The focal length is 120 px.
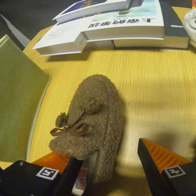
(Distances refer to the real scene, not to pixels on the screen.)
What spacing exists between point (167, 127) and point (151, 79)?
99 millimetres

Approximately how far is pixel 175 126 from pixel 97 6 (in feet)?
1.121

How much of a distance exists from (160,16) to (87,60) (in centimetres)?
20.1

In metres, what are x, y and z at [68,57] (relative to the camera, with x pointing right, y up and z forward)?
(-0.085, 0.126, 0.320)

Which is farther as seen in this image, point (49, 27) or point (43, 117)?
point (49, 27)

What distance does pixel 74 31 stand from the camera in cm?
24.1

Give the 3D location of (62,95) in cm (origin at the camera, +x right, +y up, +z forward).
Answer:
(-7.8, 0.6, 26.6)

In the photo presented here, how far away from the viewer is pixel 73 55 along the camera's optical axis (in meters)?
0.316

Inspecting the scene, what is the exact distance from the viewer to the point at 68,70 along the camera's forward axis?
0.296 metres

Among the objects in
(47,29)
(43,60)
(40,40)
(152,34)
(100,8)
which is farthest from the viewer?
(47,29)

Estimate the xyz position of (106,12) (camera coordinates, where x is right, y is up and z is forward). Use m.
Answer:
(0.013, 0.242, 0.234)

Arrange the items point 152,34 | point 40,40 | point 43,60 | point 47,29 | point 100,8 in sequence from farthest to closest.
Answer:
1. point 47,29
2. point 43,60
3. point 40,40
4. point 100,8
5. point 152,34

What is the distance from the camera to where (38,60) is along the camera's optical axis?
39.5 centimetres

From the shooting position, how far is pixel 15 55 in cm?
19.8

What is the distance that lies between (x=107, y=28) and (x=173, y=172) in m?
0.255

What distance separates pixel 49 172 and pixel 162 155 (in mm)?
98

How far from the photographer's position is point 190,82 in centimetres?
16.5

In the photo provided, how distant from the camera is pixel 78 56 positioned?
0.303 m

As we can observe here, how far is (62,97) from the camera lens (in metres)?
0.265

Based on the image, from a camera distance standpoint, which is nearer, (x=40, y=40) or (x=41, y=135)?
(x=41, y=135)

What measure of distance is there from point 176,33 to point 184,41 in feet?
0.078

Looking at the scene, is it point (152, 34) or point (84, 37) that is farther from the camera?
point (84, 37)

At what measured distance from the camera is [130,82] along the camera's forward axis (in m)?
0.214
